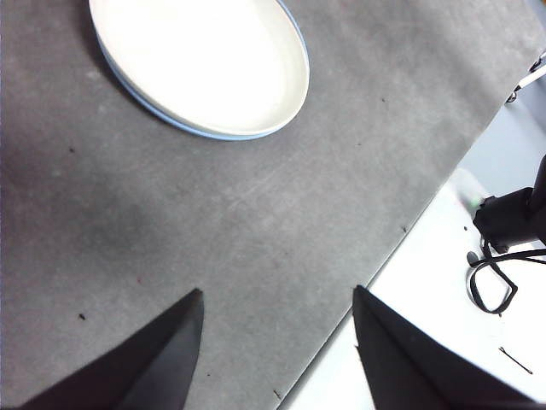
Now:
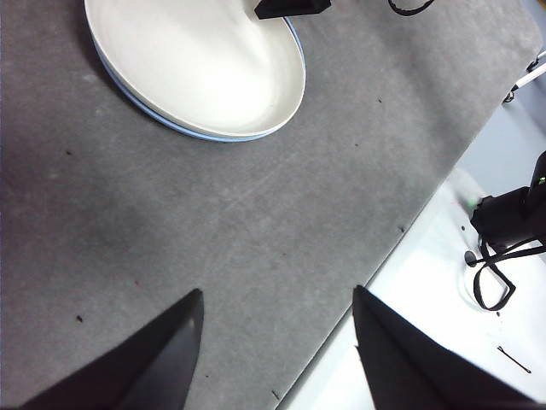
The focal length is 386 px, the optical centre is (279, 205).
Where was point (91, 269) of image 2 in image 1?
[94, 267]
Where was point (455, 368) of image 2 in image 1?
on the gripper
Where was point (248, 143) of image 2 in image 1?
[251, 141]
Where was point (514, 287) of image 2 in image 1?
[516, 288]
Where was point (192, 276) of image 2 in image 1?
[194, 274]
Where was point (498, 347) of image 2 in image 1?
[500, 348]
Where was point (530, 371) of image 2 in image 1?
[531, 372]
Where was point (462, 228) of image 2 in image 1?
[465, 228]
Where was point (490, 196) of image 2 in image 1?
[492, 197]
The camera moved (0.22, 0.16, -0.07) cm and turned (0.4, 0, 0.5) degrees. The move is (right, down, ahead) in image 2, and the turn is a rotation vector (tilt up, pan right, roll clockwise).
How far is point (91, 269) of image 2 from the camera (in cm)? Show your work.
Same point in image 1: (94, 267)
Lens distortion: small
With the camera's turn undone = (94, 267) rotated by (-0.4, 0, -0.5) degrees = (94, 271)
Parallax in x = 94 − 91 = 3 px, too small to triangulate
Depth by eye ≈ 27.8 cm
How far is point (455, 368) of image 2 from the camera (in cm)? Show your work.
Same point in image 1: it moves with the camera, so can't triangulate
Depth by eye ≈ 7.6 cm
